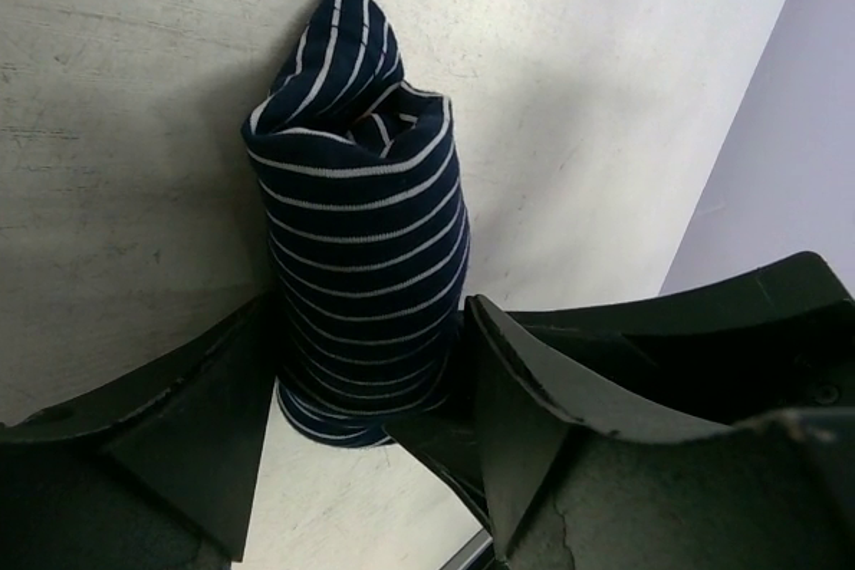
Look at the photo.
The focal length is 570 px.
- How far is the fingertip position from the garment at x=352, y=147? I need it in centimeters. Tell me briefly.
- Straight-line range from the fingertips to the garment: 5.7cm.
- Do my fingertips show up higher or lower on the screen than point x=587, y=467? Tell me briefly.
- The fingertips are higher in the picture.
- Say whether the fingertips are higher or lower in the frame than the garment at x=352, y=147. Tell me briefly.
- In the frame, the fingertips appear lower than the garment at x=352, y=147.
